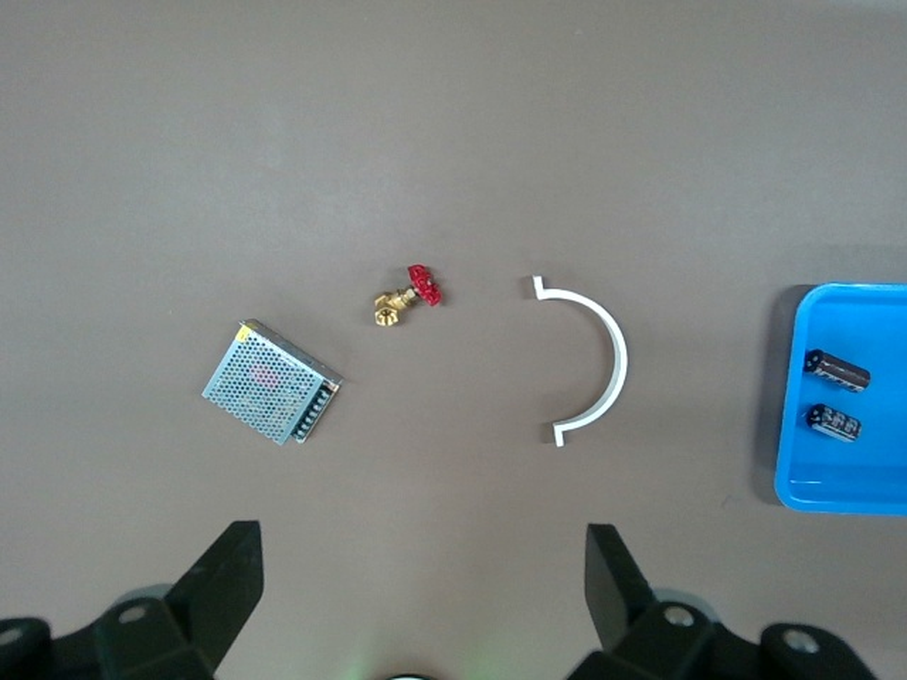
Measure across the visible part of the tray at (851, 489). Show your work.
Real span ~ 26.6 cm
Edges: (840, 284), (840, 513)
Apparent span = 513 - 284 = 229 px
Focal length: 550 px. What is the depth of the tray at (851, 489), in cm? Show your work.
Distance from the camera = focal length * real span / apparent span = 550 * 26.6 / 229 = 63.9 cm
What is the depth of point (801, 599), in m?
0.682
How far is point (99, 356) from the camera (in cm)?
66.3
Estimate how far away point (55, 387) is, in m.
0.671
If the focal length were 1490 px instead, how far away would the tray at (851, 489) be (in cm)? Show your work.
Distance from the camera = focal length * real span / apparent span = 1490 * 26.6 / 229 = 173.1 cm
